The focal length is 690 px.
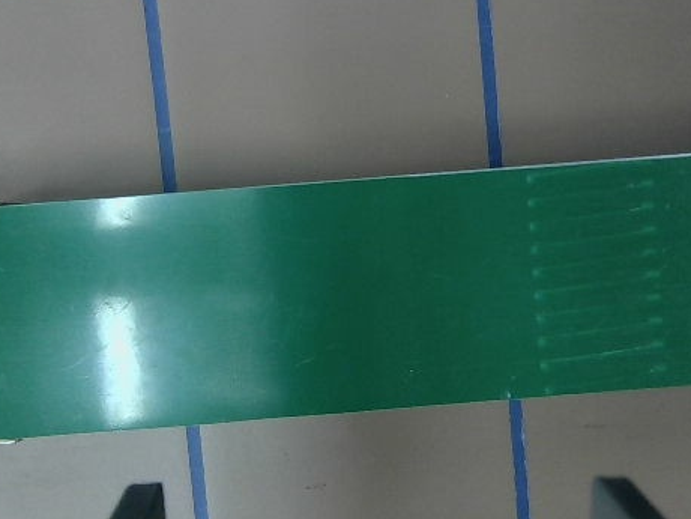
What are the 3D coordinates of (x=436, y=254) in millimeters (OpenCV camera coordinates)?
(58, -3, 447)

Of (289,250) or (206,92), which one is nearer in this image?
(289,250)

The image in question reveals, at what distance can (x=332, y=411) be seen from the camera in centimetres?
45.0

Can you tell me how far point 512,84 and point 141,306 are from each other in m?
0.308

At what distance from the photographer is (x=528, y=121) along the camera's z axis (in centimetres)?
51.6

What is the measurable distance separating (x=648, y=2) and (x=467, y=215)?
0.749 feet

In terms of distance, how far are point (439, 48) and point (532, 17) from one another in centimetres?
7.3

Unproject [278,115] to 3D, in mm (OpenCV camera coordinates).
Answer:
(-49, -106, 507)

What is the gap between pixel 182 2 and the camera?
499 mm

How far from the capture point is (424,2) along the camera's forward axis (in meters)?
0.508

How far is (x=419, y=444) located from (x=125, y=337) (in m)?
0.230

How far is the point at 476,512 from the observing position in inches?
20.81

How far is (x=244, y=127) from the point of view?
506 mm

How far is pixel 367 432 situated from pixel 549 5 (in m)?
0.343

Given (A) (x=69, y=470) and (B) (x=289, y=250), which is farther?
(A) (x=69, y=470)

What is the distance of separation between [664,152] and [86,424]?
451 millimetres

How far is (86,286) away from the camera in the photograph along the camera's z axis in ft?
1.441

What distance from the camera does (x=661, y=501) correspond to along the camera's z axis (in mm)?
534

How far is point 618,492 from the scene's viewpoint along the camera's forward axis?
0.138m

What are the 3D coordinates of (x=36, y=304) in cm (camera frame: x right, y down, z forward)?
(-19.7, 2.9, 43.8)

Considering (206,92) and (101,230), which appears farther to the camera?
(206,92)
